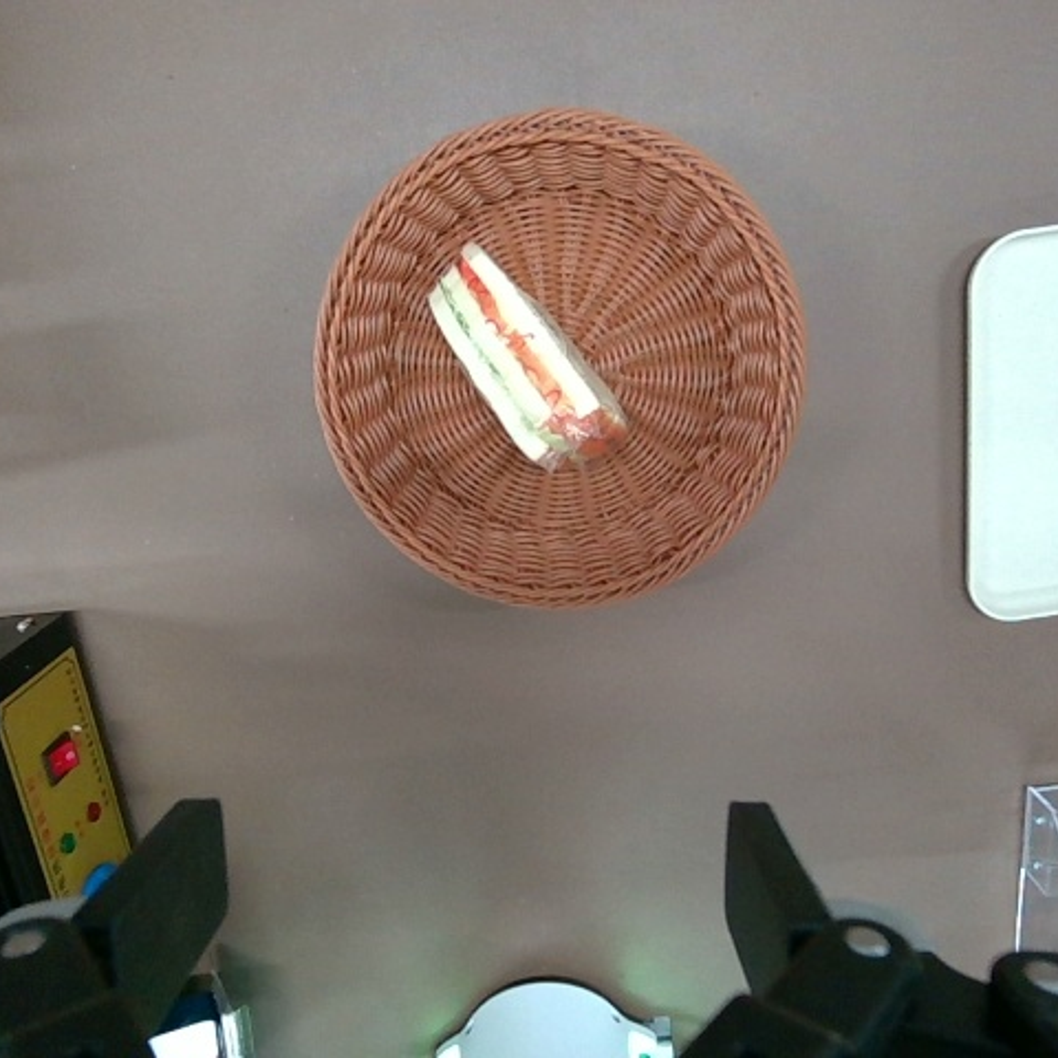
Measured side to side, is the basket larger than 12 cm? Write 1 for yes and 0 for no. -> 1
